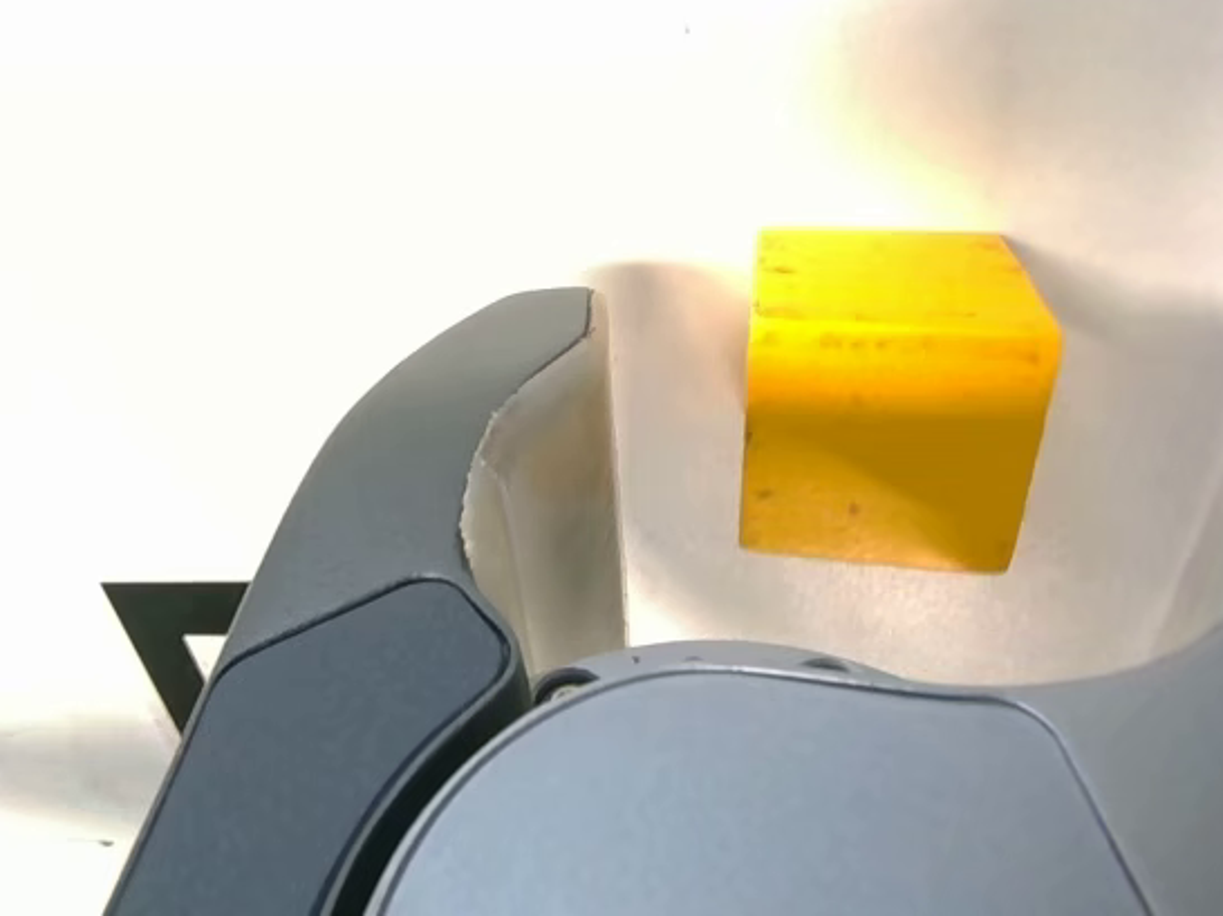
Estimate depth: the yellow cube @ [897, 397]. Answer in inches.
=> 4.7in
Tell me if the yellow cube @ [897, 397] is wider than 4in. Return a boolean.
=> false
